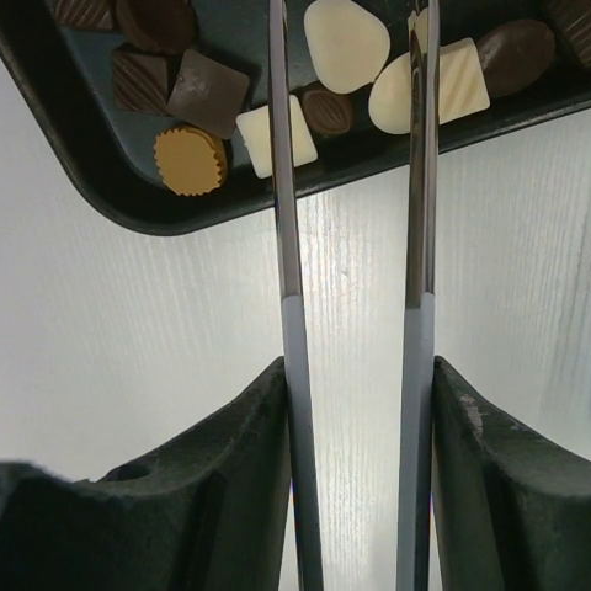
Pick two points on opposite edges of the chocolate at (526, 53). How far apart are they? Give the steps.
Real size ≈ 2.8 cm
Edge pixels: (482, 65), (555, 46)
Apparent size = sqrt((555 - 482)^2 + (65 - 46)^2) = 75 px
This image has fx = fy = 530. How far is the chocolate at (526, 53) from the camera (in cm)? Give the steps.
Distance from the camera = focal length * real size / apparent size = 530 * 2.8 / 75 = 19.8 cm
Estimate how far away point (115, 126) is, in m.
0.233
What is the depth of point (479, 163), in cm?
23.8
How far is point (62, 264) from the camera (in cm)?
26.5
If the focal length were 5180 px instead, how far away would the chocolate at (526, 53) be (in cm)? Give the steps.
Distance from the camera = focal length * real size / apparent size = 5180 * 2.8 / 75 = 193.4 cm
